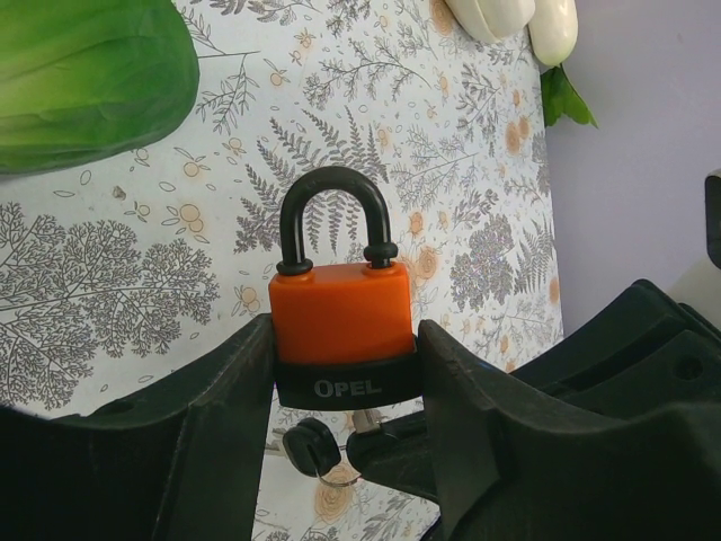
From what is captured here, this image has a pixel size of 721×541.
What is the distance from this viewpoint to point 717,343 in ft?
0.463

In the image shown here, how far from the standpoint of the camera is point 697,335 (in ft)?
0.459

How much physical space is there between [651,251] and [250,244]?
1.885ft

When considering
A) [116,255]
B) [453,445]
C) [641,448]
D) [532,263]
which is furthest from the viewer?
[532,263]

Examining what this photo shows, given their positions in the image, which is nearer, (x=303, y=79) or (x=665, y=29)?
(x=303, y=79)

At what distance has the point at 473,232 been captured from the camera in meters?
0.470

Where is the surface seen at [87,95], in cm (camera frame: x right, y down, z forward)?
(-9.1, -6.2, 15.1)

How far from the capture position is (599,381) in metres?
0.158

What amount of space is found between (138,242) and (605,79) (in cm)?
62.2

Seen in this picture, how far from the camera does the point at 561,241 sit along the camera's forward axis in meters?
0.667

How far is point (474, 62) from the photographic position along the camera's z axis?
1.540ft

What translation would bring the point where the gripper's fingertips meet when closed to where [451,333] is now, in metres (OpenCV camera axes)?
(0.100, 0.040, 0.289)

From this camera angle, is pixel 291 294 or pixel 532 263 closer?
pixel 291 294

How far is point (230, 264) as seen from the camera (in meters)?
0.260

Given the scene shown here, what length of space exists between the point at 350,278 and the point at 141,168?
15.3cm

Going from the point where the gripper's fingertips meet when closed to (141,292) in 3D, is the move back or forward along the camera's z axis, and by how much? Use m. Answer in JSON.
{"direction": "forward", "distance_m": 0.073}

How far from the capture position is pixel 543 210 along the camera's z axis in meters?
0.614

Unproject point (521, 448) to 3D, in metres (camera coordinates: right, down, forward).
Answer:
(0.024, 0.024, 0.062)

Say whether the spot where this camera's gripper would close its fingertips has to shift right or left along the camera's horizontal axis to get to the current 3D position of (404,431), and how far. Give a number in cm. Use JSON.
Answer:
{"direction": "right", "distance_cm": 2.1}

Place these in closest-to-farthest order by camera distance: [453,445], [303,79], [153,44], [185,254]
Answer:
[453,445] < [153,44] < [185,254] < [303,79]

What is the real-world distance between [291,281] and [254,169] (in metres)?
0.164

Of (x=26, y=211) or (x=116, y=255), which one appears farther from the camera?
(x=116, y=255)

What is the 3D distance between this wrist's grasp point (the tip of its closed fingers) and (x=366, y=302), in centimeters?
2.5

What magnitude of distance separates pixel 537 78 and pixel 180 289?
0.568 meters

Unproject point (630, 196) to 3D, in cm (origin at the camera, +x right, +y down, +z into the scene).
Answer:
(38.1, -10.6, 59.8)

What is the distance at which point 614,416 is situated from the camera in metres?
0.142

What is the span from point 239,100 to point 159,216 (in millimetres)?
88
